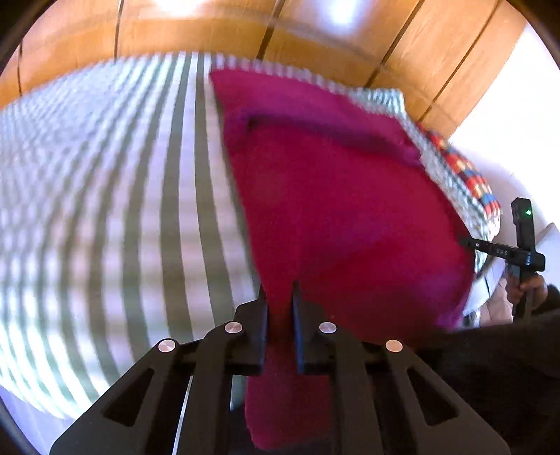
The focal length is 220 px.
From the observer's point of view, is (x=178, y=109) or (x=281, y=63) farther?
(x=281, y=63)

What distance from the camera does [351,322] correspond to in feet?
0.49

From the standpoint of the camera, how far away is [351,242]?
0.18m

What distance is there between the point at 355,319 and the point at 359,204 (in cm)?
11.8

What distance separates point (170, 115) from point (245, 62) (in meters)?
0.35

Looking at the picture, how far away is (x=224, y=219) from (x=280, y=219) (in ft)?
0.16

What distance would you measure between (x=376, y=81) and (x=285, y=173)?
73.4cm

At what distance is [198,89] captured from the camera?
0.28 metres

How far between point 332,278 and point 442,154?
73.3 cm

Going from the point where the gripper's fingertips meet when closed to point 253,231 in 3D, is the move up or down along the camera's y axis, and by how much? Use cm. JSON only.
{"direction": "up", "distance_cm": 3.8}

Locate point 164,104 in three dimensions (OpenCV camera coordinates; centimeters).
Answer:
(-16.8, -19.2, 23.7)

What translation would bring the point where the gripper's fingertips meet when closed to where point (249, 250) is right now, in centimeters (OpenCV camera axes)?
(-2.4, -2.3, 3.8)

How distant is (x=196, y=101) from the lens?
0.849 ft

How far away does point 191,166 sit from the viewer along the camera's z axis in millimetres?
195

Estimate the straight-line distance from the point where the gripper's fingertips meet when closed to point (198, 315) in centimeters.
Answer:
5.8

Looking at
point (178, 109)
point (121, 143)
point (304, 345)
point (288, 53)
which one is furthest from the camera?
point (288, 53)

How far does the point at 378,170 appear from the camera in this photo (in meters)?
0.27

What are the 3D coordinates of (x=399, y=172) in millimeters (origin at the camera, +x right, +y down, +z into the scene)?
(193, -104, 303)

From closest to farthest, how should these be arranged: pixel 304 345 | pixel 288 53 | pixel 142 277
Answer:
pixel 304 345 → pixel 142 277 → pixel 288 53

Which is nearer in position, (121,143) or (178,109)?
(121,143)

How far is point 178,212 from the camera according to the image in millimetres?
166

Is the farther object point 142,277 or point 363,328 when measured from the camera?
point 363,328

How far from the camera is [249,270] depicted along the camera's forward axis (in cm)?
16.0

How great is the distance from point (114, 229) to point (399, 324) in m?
0.25

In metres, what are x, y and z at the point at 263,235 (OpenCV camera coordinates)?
(-0.013, 0.000, 0.159)

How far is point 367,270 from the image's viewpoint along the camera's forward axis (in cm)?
17.5

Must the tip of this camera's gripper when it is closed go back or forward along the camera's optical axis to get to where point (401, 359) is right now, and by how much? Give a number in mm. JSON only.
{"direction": "back", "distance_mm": 73}
